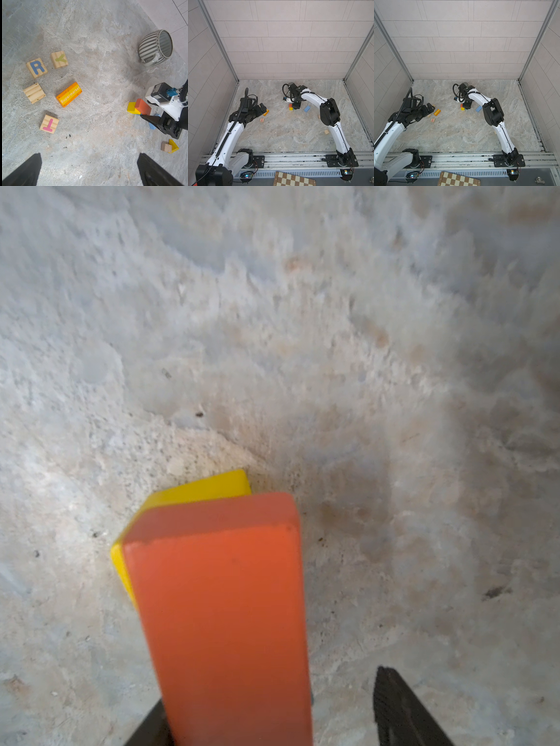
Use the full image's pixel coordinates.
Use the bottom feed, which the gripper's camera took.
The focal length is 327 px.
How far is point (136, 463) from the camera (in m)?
0.093
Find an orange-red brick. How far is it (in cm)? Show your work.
Position in the image: (225, 616)
Edges: (143, 630), (305, 620)
Size in the image = √((305 - 143)² + (630 - 620)²) = 162 px
Real size ≈ 2.9 cm
Distance from the camera = focal length · real size / size in the image = 327 · 2.9 / 162 = 5.9 cm
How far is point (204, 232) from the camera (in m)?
0.077
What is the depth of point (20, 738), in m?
0.122
